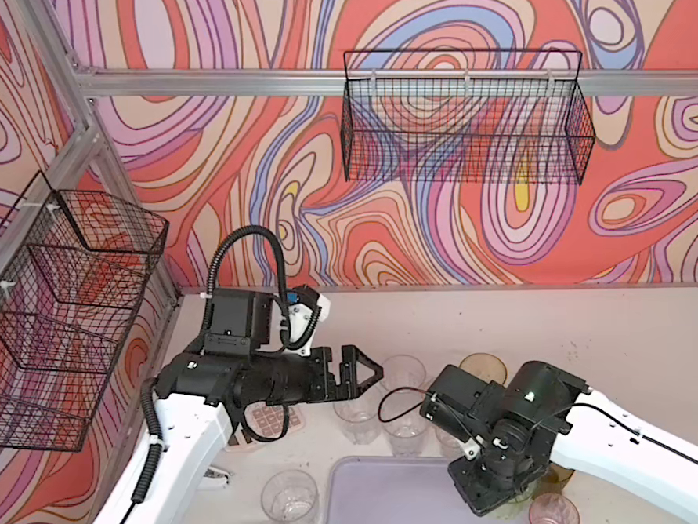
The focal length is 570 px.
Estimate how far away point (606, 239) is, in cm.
118.6
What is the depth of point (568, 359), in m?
1.119
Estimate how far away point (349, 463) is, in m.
0.964
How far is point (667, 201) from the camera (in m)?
1.113
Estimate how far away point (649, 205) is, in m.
1.127
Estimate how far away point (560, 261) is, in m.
1.217
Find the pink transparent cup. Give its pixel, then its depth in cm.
(555, 517), 89.1 cm
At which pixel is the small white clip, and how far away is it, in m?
(217, 479), 0.935 m
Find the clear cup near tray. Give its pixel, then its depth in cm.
(291, 497), 91.6 cm
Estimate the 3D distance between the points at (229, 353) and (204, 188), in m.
0.597
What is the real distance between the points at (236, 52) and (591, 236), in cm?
73.4
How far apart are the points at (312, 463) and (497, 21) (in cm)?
76.4
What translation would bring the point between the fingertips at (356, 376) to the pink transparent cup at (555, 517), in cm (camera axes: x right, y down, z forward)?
29.6, 22.4, 10.6
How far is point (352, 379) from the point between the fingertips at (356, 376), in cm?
9.5
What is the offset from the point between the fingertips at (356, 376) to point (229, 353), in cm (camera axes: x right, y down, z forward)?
-11.4, -3.4, -18.0
